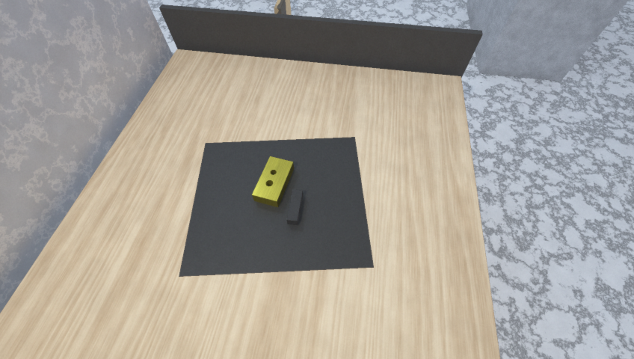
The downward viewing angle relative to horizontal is 58°.
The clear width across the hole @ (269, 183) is 0.7 in.
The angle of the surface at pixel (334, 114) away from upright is 90°.
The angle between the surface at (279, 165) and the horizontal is 0°.
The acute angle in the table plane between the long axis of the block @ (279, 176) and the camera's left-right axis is 73°.
